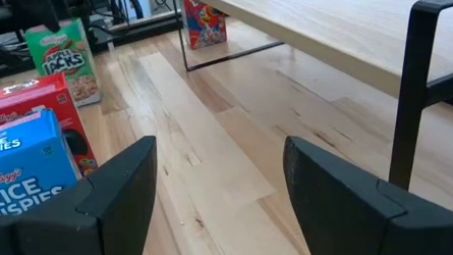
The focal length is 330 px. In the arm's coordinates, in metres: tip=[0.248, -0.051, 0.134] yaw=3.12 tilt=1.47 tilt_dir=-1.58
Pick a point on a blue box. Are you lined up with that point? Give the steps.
Blue box: at (2, 169)
Going straight down, the gripper lands: below the picture
Offset right in the picture ≈ -0.139 m
Offset up in the picture ≈ 0.072 m
Picture right, in the arm's axes = (cos(yaw), sin(yaw)) = (cos(3.12), sin(3.12)) = (-1.000, 0.022)
Picture up, in the arm's axes = (-sin(yaw), cos(yaw)) = (-0.022, -1.000)
Move = offset right * picture right + offset up * picture up = -0.139 * (-1.000, 0.022) + 0.072 * (-0.022, -1.000) = (0.137, -0.075) m
Target = tip + move = (0.248, -0.051) + (0.137, -0.075) = (0.385, -0.126) m
Length of the move = sqrt(0.137^2 + (-0.075)^2) = 0.156 m
Lined up (within 0.02 m)? 0.156 >= 0.02, so no
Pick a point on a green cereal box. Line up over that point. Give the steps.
Green cereal box: at (59, 48)
Going straight down, the gripper lands: below the picture
Offset right in the picture ≈ -0.209 m
Offset up in the picture ≈ 0.354 m
Picture right, in the arm's axes = (cos(yaw), sin(yaw)) = (cos(3.12), sin(3.12)) = (-1.000, 0.022)
Picture up, in the arm's axes = (-sin(yaw), cos(yaw)) = (-0.022, -1.000)
Move = offset right * picture right + offset up * picture up = -0.209 * (-1.000, 0.022) + 0.354 * (-0.022, -1.000) = (0.201, -0.359) m
Target = tip + move = (0.248, -0.051) + (0.201, -0.359) = (0.449, -0.410) m
Length of the move = sqrt(0.201^2 + (-0.359)^2) = 0.411 m
Lined up before moving (within 0.02 m)? 0.411 >= 0.02, so no
